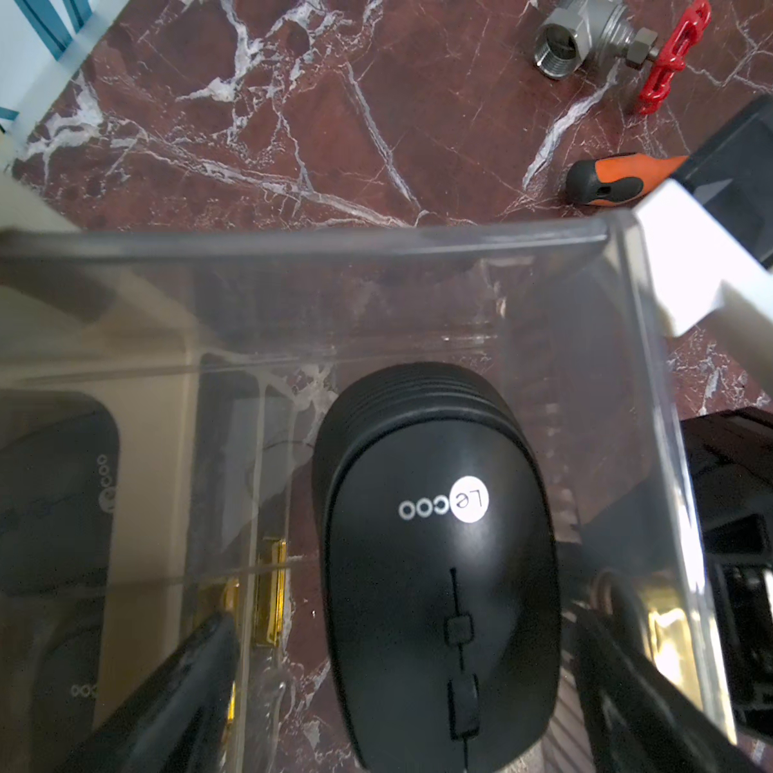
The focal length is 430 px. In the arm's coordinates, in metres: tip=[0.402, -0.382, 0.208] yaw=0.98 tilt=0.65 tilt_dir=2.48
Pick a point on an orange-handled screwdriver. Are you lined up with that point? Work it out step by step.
Orange-handled screwdriver: at (612, 181)
Spot straight below the gripper: (387, 524)
Gap right in the picture ~ 0.152 m
Gap up in the picture ~ 0.213 m
Picture right, in the arm's axes = (cos(yaw), sin(yaw)) = (cos(0.98), sin(0.98)) = (0.557, 0.830)
Picture up, in the arm's axes = (-sin(yaw), cos(yaw)) = (-0.830, 0.557)
Move = gap right * picture right + gap up * picture up = 0.152 * (0.557, 0.830) + 0.213 * (-0.830, 0.557) = (-0.092, 0.245) m
Target = tip + move = (0.402, -0.382) + (-0.092, 0.245) = (0.310, -0.137) m
Length of the move = sqrt((-0.092)**2 + 0.245**2) = 0.262 m
Lined up (within 0.02 m)? 0.262 >= 0.02, so no
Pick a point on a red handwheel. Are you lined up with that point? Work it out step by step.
Red handwheel: at (690, 28)
Spot straight below the gripper: (387, 524)
Gap right in the picture ~ 0.192 m
Gap up in the picture ~ 0.292 m
Picture right, in the arm's axes = (cos(yaw), sin(yaw)) = (cos(0.98), sin(0.98)) = (0.557, 0.830)
Picture up, in the arm's axes = (-sin(yaw), cos(yaw)) = (-0.830, 0.557)
Move = gap right * picture right + gap up * picture up = 0.192 * (0.557, 0.830) + 0.292 * (-0.830, 0.557) = (-0.135, 0.322) m
Target = tip + move = (0.402, -0.382) + (-0.135, 0.322) = (0.267, -0.060) m
Length of the move = sqrt((-0.135)**2 + 0.322**2) = 0.349 m
Lined up (within 0.02 m)? 0.349 >= 0.02, so no
